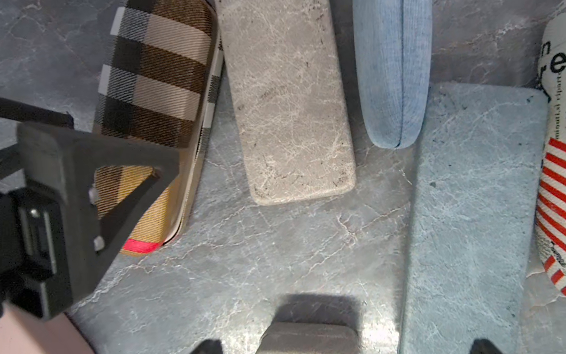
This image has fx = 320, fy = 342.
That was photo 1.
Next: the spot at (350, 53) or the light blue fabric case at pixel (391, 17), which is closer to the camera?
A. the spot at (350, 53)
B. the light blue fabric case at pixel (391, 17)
B.
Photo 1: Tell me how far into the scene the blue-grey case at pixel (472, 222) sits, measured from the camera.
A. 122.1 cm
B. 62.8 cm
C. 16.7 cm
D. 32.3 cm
C.
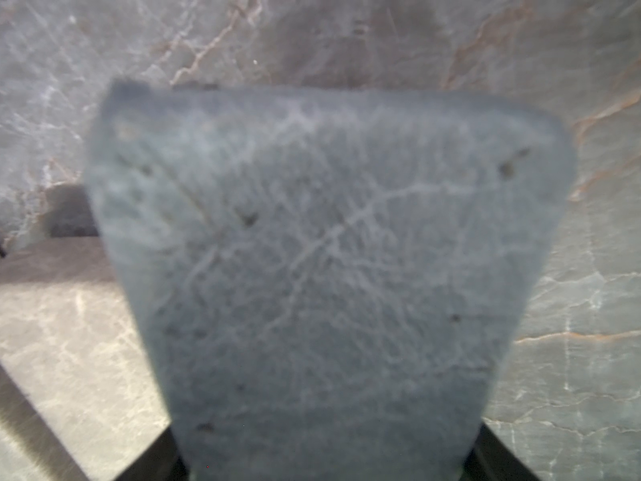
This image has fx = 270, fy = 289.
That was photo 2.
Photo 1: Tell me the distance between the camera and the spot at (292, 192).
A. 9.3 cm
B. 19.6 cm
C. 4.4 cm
B.
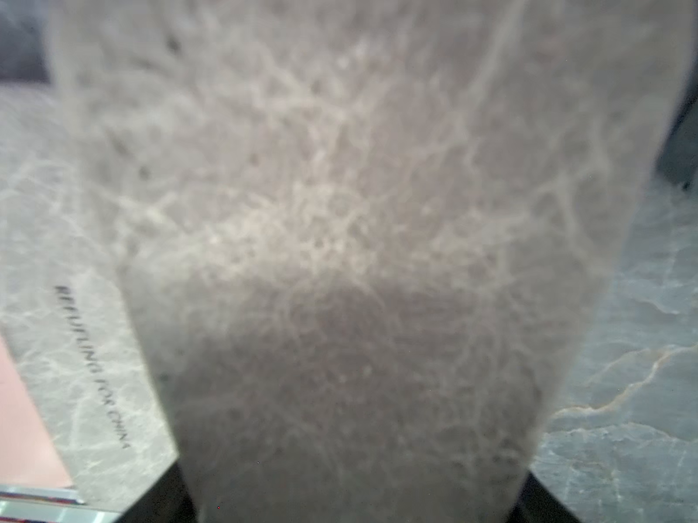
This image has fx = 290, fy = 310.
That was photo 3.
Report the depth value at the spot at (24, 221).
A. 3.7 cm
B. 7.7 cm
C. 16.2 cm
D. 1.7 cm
B.
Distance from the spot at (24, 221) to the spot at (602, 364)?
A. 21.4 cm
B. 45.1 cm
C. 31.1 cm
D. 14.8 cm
A.
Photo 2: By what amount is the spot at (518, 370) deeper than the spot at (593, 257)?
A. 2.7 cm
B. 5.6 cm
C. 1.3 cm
A.
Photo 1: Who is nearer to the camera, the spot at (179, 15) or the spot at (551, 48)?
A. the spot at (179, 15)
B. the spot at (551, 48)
B.
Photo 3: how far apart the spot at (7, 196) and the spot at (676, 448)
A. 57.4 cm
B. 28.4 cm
B.
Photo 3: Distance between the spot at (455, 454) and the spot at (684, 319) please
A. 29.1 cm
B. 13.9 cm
B.
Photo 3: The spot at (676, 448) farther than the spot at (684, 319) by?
2.8 cm.
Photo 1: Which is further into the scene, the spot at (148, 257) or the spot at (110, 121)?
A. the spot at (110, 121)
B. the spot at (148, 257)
B.
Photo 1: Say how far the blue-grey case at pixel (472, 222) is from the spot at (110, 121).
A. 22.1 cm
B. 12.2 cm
A.
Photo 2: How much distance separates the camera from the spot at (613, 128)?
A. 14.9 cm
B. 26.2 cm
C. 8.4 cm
C.
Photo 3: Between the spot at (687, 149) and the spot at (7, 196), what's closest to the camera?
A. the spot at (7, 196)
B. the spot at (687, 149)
A.
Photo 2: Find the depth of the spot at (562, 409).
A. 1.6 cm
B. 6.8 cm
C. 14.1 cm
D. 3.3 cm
C.
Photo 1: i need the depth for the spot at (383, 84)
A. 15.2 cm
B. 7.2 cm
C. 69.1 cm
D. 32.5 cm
A.
